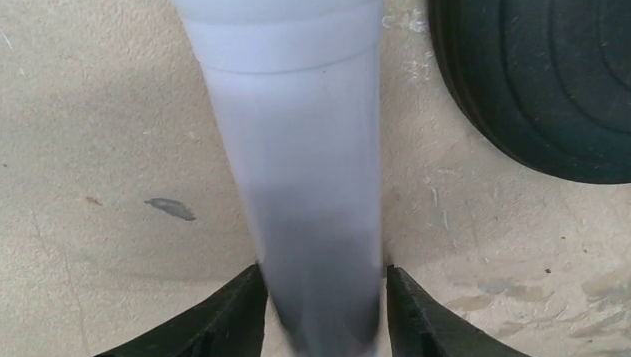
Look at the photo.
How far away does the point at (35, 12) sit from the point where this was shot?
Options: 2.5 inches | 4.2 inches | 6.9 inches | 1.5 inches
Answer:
4.2 inches
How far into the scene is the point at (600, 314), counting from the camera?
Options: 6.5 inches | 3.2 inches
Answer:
6.5 inches
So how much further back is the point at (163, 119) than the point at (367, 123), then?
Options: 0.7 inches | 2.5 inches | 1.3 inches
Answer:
1.3 inches
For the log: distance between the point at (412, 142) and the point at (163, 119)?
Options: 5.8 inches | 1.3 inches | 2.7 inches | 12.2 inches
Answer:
2.7 inches
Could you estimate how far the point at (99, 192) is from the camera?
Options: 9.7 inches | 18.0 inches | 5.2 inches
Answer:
5.2 inches
